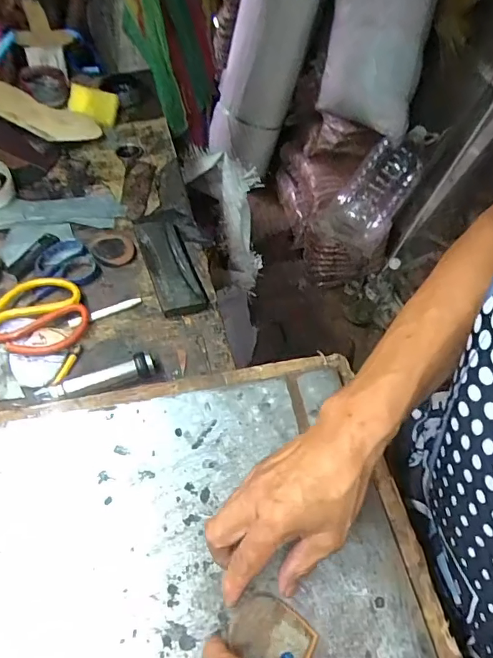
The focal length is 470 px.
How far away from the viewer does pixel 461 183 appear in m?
1.59

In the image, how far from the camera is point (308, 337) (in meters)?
1.71

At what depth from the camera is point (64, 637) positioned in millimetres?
337

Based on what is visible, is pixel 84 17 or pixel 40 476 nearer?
pixel 40 476

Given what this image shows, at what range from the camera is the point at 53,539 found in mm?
375

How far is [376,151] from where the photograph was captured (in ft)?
5.08

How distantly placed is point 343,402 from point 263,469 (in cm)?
7.7

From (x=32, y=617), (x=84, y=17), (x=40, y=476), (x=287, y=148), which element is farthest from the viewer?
(x=287, y=148)

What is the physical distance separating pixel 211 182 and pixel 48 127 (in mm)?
399

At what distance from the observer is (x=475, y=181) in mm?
1615

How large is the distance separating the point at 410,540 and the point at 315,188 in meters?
1.55

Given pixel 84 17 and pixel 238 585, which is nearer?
pixel 238 585

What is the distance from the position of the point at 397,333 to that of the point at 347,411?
0.247 feet

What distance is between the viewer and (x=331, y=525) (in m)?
0.32

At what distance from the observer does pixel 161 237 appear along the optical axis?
1.978 ft

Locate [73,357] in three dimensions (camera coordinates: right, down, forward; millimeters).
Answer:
(-187, 31, 497)

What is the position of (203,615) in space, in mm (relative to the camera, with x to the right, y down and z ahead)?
(-33, 218, 349)

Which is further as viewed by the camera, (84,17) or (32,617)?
(84,17)

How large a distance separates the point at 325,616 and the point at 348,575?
1.38 inches

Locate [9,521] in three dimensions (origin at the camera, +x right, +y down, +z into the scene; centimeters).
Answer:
(-19.7, 16.0, 38.0)

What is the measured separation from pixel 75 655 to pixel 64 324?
1.042 ft

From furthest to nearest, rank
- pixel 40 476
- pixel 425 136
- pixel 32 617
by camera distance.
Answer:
1. pixel 425 136
2. pixel 40 476
3. pixel 32 617

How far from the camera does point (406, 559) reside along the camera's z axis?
1.249 feet
